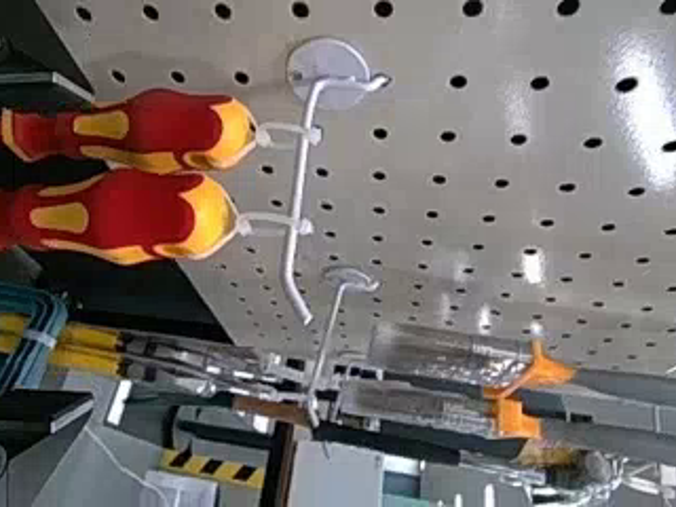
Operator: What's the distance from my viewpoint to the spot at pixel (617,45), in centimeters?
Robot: 15.9 centimeters or so.
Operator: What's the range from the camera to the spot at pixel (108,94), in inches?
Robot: The camera is 8.1 inches from the spot at pixel (108,94).
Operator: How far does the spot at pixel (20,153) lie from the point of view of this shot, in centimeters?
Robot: It's 17.5 centimeters away.
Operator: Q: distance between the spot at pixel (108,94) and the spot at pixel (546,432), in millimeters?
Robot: Best guess: 294 millimeters.
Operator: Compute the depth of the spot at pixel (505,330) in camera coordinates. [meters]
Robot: Approximately 0.372 meters.
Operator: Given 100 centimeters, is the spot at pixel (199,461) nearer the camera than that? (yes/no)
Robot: No
